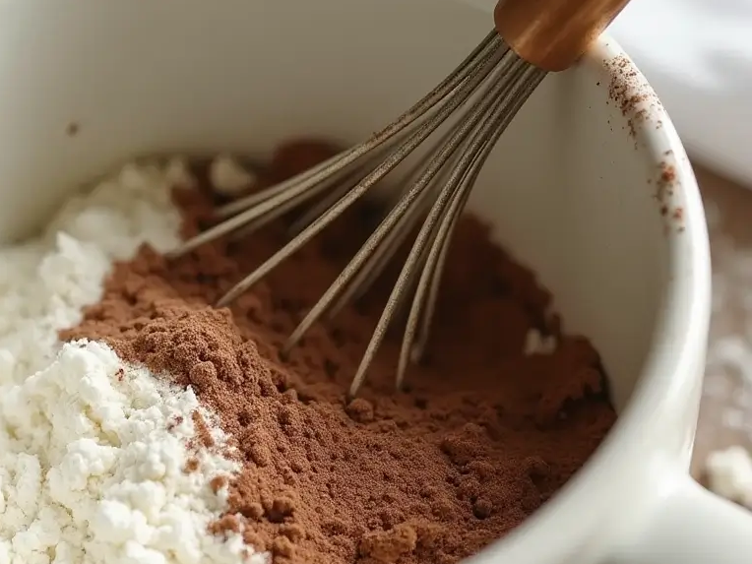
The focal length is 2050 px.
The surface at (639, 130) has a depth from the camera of 201 millimetres.
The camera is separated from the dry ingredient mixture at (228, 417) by 204 millimetres.
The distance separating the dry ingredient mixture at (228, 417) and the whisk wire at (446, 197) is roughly 34 millimetres.
